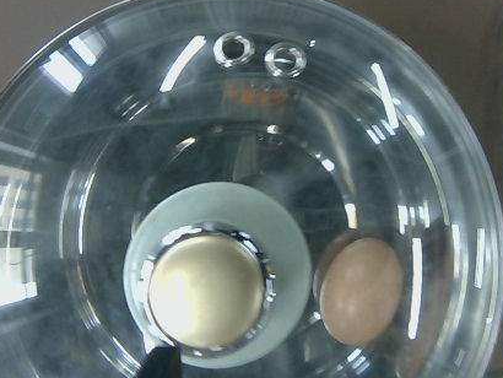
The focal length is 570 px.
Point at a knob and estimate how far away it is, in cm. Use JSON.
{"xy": [207, 291], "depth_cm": 18.2}
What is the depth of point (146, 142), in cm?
28.8
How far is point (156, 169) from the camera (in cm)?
29.8
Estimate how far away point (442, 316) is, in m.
0.264
